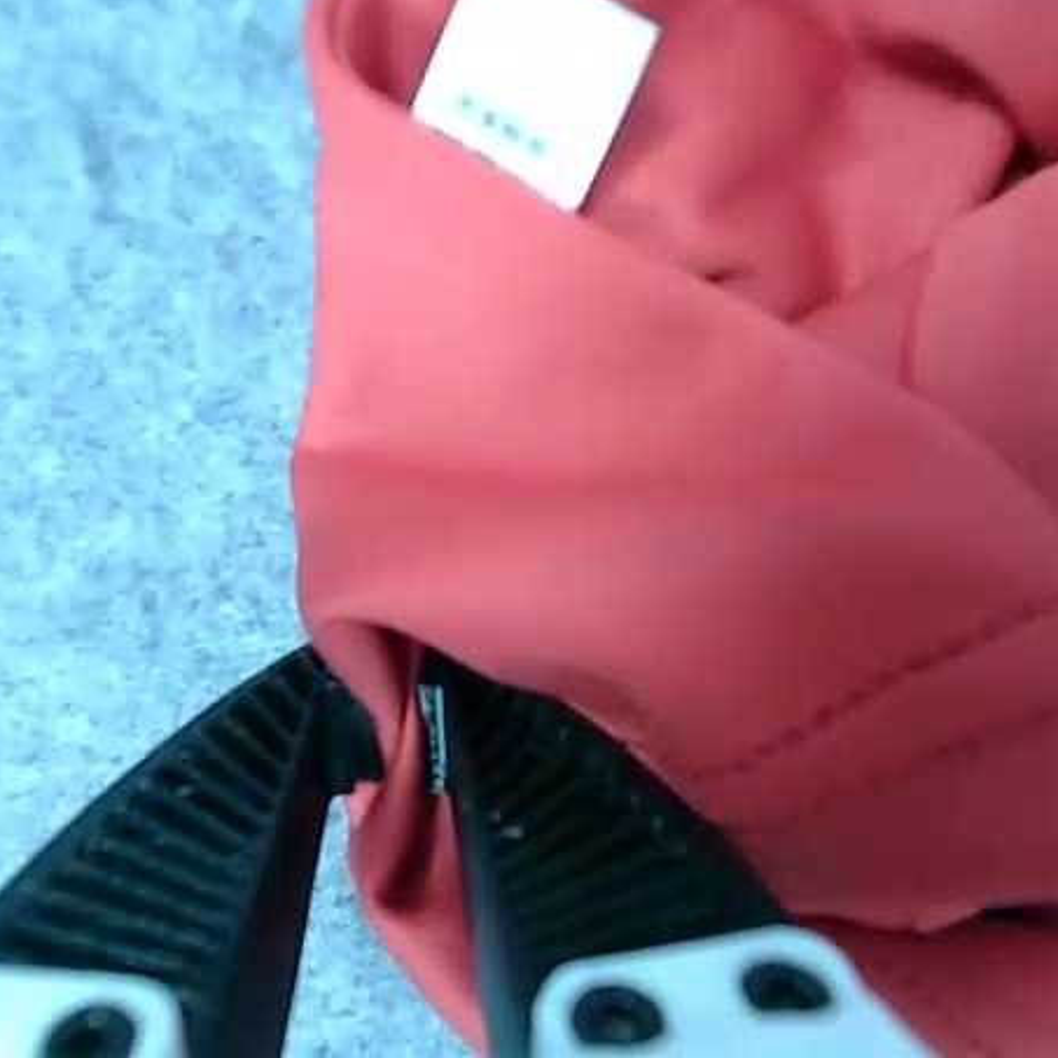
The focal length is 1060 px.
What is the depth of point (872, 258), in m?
0.106
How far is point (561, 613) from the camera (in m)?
0.113
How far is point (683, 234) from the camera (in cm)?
10.5
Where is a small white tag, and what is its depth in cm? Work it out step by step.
Pixel: (538, 64)
Opposite edges: (444, 28), (622, 117)
Size in pixels = √((622 − 444)² + (117 − 28)²) = 199 px
True size ≈ 1.9 cm
Depth = focal length × true size ÷ size in pixels = 1060 × 1.9 ÷ 199 = 10.1 cm
